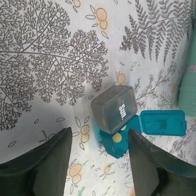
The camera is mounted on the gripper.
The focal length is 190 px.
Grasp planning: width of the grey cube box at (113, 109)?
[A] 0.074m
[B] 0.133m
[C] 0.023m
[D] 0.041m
[D]
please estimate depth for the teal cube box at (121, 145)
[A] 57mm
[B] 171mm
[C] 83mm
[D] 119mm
[B]
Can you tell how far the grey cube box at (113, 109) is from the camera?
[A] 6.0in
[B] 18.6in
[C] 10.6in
[A]
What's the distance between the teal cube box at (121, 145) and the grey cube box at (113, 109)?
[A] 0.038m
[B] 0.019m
[A]
